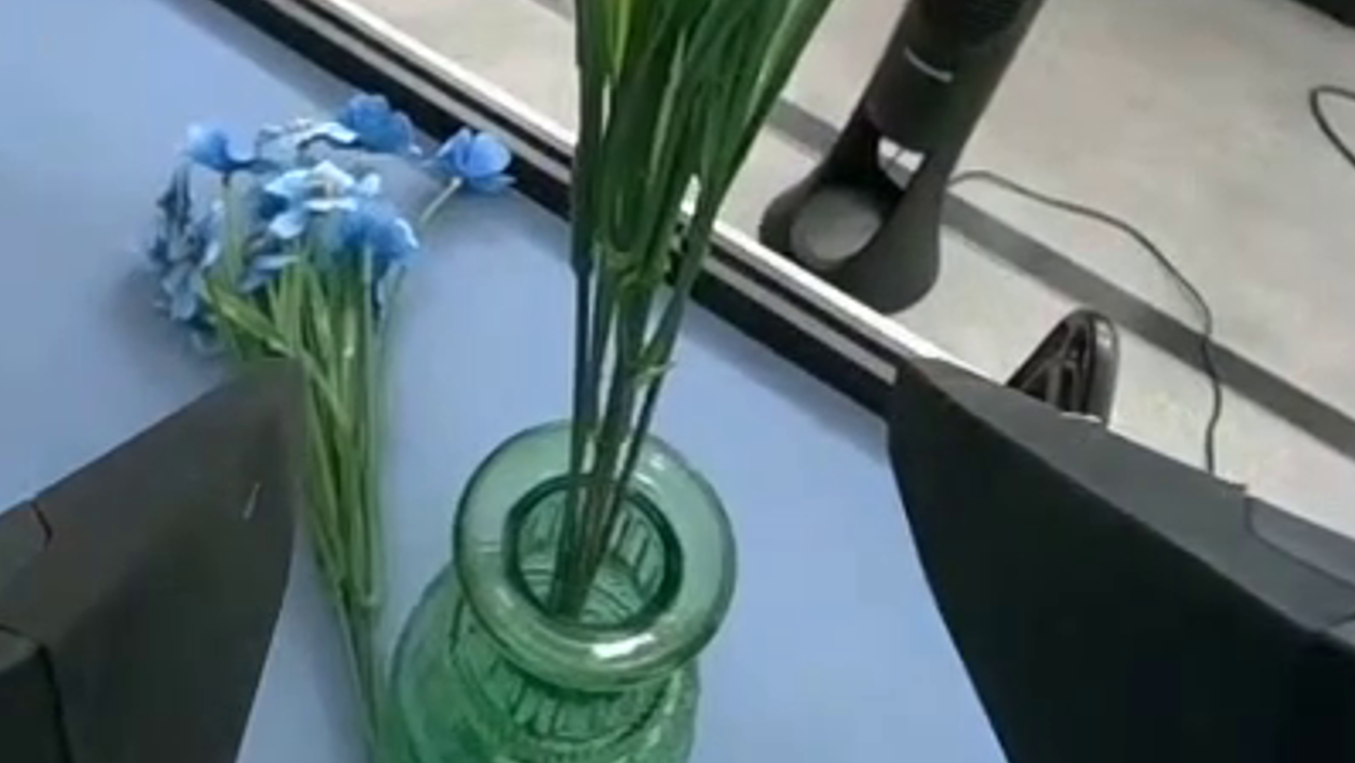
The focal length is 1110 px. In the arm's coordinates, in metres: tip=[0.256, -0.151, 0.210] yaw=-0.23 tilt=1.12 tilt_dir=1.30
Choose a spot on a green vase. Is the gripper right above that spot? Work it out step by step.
Green vase: at (556, 645)
Spot straight below the gripper: below the image
Gap right in the image ≈ 0.001 m
Gap up in the image ≈ 0.012 m
Image right, in the arm's axes = (cos(yaw), sin(yaw)) = (cos(-0.23), sin(-0.23)) = (0.974, -0.228)
Image up, in the arm's axes = (-sin(yaw), cos(yaw)) = (0.228, 0.974)
Move = gap right × image right + gap up × image up = 0.001 × (0.974, -0.228) + 0.012 × (0.228, 0.974) = (0.004, 0.011) m
Goal = tip + move = (0.256, -0.151) + (0.004, 0.011) = (0.260, -0.140) m
Distance to move = √(0.004² + 0.011²) = 0.012 m
Lined up (within 0.02 m)? 0.012 < 0.02, so yes
